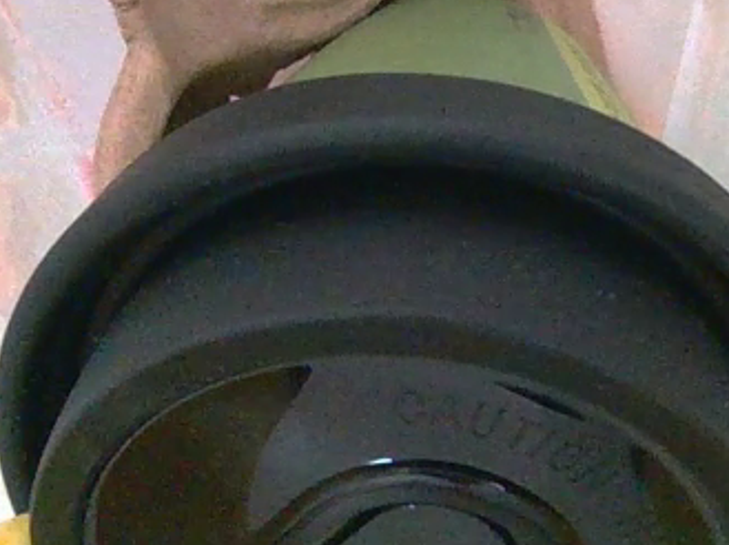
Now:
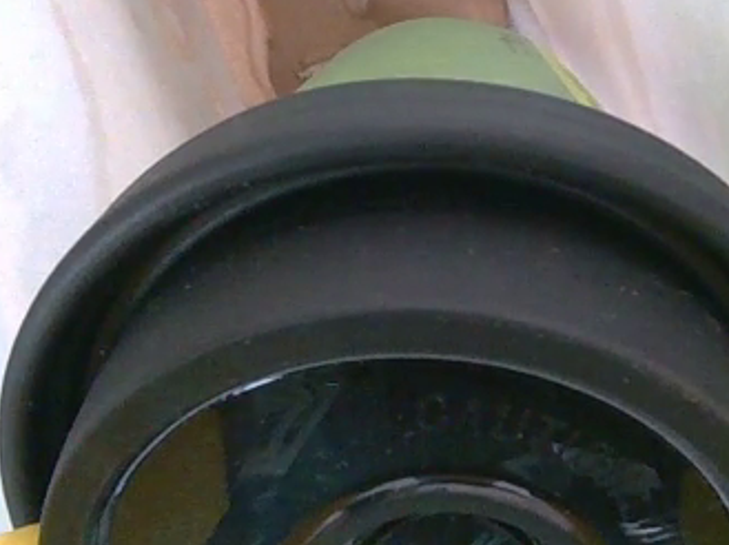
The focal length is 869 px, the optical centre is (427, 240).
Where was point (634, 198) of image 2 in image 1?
moved
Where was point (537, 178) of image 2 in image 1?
moved
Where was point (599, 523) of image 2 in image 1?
moved
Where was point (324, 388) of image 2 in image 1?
moved
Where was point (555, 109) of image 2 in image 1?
moved
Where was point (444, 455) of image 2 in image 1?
moved
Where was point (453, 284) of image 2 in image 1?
moved
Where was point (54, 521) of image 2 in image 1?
on the gripper
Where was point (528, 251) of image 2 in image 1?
moved
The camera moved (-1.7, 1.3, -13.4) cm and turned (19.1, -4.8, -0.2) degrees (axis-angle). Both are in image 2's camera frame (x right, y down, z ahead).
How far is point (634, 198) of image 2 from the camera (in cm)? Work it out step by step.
Same point in image 1: it moved, so can't triangulate
Depth by eye ≈ 7.5 cm
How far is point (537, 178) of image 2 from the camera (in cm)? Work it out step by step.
Same point in image 1: it moved, so can't triangulate
Depth by eye ≈ 7.5 cm
